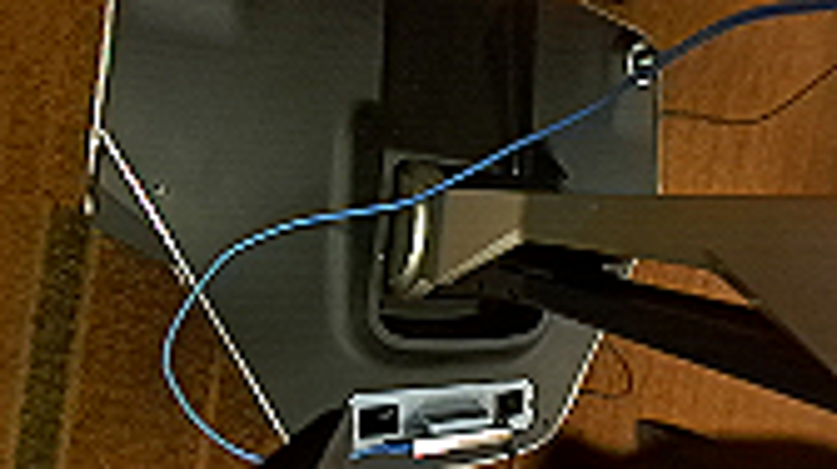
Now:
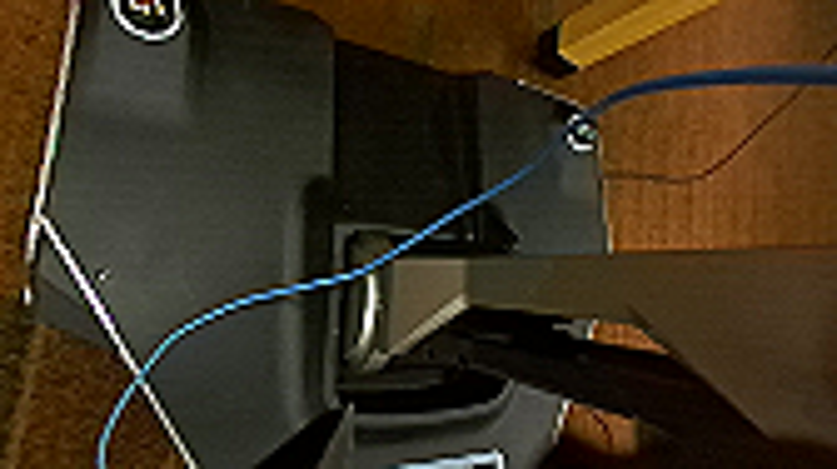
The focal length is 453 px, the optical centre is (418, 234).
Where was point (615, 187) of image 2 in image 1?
[667, 126]
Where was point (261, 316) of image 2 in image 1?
[310, 239]
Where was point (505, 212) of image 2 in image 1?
[555, 147]
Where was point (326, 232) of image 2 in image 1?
[375, 159]
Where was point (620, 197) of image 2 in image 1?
[671, 137]
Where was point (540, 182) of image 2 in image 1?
[594, 117]
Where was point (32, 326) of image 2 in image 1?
[86, 236]
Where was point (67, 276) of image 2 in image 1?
[127, 190]
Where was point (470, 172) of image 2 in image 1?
[521, 104]
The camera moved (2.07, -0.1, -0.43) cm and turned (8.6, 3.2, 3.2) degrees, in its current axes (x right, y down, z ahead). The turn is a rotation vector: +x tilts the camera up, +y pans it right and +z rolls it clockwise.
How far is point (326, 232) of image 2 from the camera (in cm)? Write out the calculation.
Same point in image 1: (375, 159)
Lens distortion: small
Corrected for the turn = (375, 159) rotated by (-8.6, -3.2, -3.2) degrees = (348, 231)
Disparity in x = 348 − 326 = 22 px
Pixels from centre = 348 − 418 = -70 px
Depth = (focal length × move right − pixels from centre × move ahead) / disparity = (453 × 2.07 − (-70) × (-0.43)) / 22 = (937.71 − 30.1) / 22 = 907.61 / 22 = 41.3 cm
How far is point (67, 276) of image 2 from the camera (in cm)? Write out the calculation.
Same point in image 1: (127, 190)
Lens distortion: small
Corrected for the turn = (127, 190) rotated by (-8.6, -3.2, -3.2) degrees = (90, 275)
Disparity in x = 90 − 67 = 23 px
Pixels from centre = 90 − 418 = -328 px
Depth = (focal length × move right − pixels from centre × move ahead) / disparity = (453 × 2.07 − (-328) × (-0.43)) / 23 = (937.71 − 141.04) / 23 = 796.67 / 23 = 34.6 cm
